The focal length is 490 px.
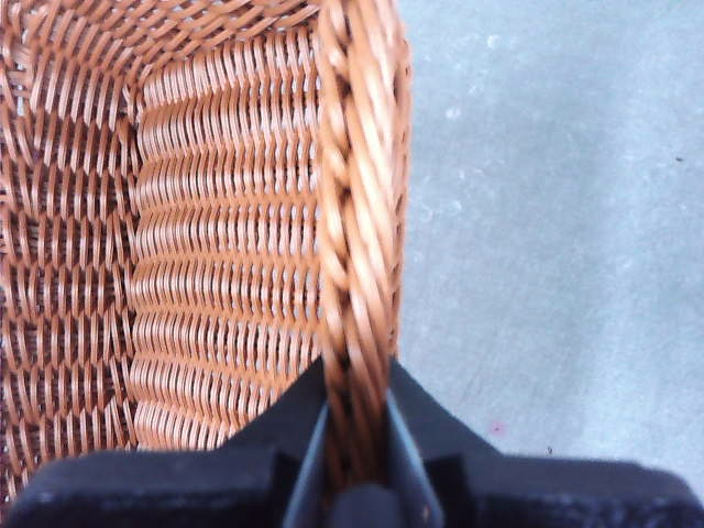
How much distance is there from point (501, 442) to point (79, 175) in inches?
12.11

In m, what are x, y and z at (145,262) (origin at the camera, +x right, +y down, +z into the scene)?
(-0.098, 0.000, 0.227)

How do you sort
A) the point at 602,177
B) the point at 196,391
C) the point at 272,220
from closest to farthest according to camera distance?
the point at 272,220
the point at 196,391
the point at 602,177

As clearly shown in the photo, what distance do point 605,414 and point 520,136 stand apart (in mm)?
230

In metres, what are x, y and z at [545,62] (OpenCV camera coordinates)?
(0.165, -0.180, 0.447)

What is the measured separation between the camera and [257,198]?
185 millimetres

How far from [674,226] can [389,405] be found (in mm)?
371

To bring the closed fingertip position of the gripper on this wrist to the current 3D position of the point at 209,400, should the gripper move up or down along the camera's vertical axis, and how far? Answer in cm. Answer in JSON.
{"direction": "down", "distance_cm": 2.9}

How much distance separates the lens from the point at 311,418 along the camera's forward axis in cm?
9.1

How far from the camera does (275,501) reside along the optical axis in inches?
2.43

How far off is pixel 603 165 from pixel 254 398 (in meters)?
0.351

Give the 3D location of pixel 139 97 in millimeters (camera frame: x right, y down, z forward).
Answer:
(-99, -74, 223)

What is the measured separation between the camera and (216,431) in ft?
0.653

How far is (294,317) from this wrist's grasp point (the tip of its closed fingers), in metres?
0.046

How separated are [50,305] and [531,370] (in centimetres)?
30.5

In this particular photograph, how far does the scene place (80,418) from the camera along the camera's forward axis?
218 millimetres

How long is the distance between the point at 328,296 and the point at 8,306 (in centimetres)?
17.1

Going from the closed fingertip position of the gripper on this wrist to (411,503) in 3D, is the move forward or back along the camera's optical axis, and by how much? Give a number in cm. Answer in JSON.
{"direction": "back", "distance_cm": 4.7}

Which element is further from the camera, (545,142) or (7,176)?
(545,142)

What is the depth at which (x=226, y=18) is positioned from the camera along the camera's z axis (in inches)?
7.16

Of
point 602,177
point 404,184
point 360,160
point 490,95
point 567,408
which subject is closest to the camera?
point 360,160

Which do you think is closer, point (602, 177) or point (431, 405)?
point (431, 405)

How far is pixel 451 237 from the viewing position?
15.97 inches

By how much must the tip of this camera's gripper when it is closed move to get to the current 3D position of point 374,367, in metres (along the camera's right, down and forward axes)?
(0.003, -0.007, -0.045)

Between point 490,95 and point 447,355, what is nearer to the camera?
point 447,355

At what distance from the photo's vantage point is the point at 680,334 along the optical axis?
1.173 feet

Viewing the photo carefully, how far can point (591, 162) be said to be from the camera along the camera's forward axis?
16.09 inches
